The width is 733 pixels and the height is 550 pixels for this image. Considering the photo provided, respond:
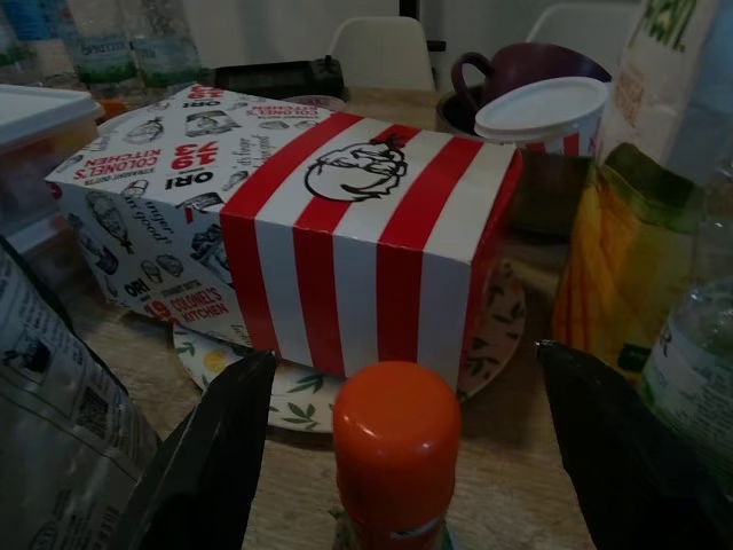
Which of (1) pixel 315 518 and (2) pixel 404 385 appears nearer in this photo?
(2) pixel 404 385

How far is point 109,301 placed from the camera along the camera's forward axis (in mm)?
259

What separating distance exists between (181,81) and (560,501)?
501 millimetres

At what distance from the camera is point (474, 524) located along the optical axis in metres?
0.174

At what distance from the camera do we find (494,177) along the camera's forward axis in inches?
7.84

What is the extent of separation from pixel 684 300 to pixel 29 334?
0.185 m

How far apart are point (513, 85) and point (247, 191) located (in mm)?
217

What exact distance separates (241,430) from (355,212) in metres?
0.112

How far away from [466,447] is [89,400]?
0.477 feet

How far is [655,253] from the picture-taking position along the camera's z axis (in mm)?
156

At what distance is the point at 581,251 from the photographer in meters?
0.203

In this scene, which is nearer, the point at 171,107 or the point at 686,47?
the point at 686,47

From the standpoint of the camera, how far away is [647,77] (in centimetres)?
14.8

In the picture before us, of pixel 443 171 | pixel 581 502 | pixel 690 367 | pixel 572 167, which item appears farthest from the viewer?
pixel 572 167

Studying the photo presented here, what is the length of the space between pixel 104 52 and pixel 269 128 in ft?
1.133

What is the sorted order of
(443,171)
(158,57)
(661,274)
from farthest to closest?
1. (158,57)
2. (443,171)
3. (661,274)

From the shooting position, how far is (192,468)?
66 mm

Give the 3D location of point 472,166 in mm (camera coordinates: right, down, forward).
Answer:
(48, -46, 208)

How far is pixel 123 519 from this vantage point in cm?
6.1

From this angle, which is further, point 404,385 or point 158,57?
point 158,57

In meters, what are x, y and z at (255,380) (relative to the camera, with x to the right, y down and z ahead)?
(-0.021, 0.022, 0.090)

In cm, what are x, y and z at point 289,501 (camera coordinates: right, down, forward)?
(-3.0, 9.1, 18.2)

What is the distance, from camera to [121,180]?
210mm
